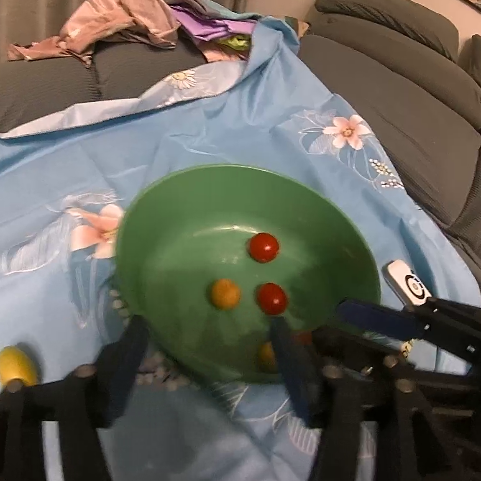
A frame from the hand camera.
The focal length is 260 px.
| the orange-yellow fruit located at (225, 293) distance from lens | 22.1 cm |
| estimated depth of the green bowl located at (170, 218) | 23.8 cm |
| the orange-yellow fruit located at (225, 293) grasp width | 2.9 cm |
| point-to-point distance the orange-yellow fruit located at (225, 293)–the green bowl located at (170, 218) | 8.7 cm |
